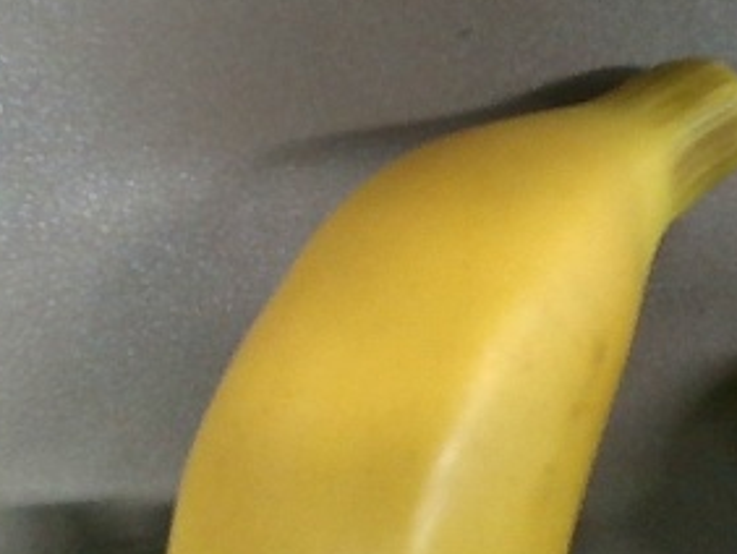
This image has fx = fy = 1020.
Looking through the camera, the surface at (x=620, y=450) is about 0.15 meters away.
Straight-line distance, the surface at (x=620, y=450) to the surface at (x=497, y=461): 0.06 meters.
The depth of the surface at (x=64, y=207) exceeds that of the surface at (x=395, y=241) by 0.03 meters.
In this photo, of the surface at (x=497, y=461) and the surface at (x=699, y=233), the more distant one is the surface at (x=699, y=233).
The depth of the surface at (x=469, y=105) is 0.14 meters.
